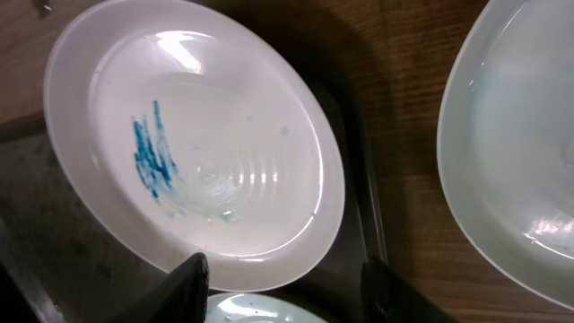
Operator: What's the distance from my viewpoint to the point at 285,98 (cm)? Leave out the unit.
Robot: 14.6
Operator: The point at 292,72 is how far from the camera (cm)? Leave out the unit.
Robot: 12.6
Operator: How far away from the viewer does the point at 163,300 sit (cm)? Leave out the unit.
Robot: 6.3
Operator: How far back from the lens is the point at 326,53 (cm)? Leave out the unit.
Robot: 15.1
Operator: Which is at less depth: the point at 534,61 or the point at 101,286?
Robot: point at 534,61
